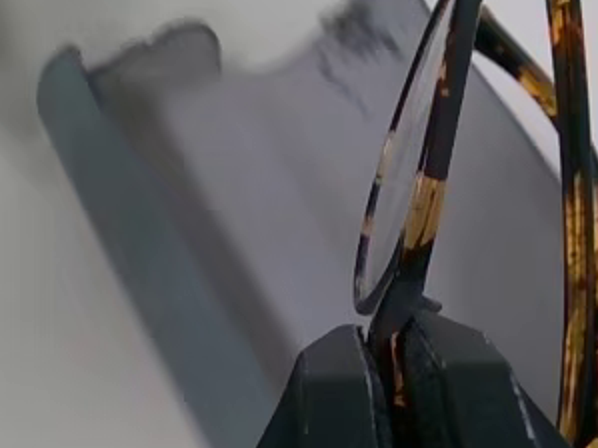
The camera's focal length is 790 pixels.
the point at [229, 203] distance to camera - 24.5 cm
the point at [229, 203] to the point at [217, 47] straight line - 6.3 cm
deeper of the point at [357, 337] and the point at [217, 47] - the point at [217, 47]
